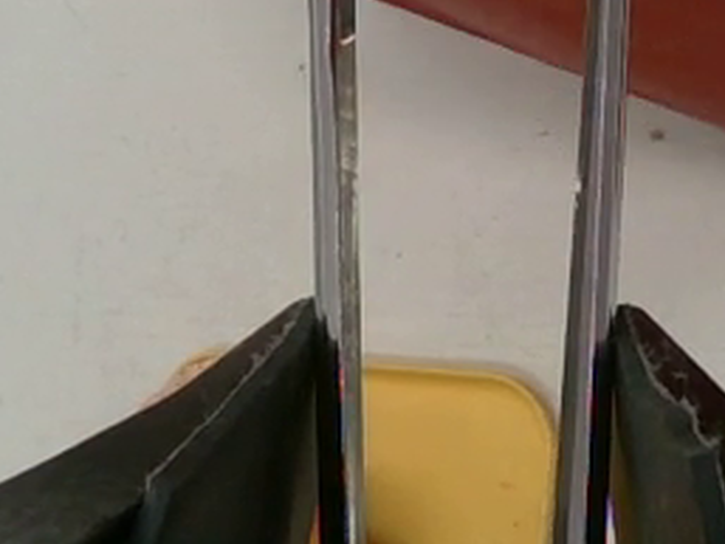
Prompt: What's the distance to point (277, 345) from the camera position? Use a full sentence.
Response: The distance from the camera to point (277, 345) is 5.0 in.

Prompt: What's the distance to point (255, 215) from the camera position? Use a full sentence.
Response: The distance from the camera to point (255, 215) is 23.5 in.

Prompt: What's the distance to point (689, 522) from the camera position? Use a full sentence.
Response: The distance from the camera to point (689, 522) is 3.2 in.

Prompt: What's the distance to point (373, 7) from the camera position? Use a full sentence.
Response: The distance from the camera to point (373, 7) is 23.0 in.

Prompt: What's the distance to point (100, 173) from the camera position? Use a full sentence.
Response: The distance from the camera to point (100, 173) is 26.3 in.

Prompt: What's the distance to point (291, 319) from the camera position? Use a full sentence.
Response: The distance from the camera to point (291, 319) is 5.4 in.

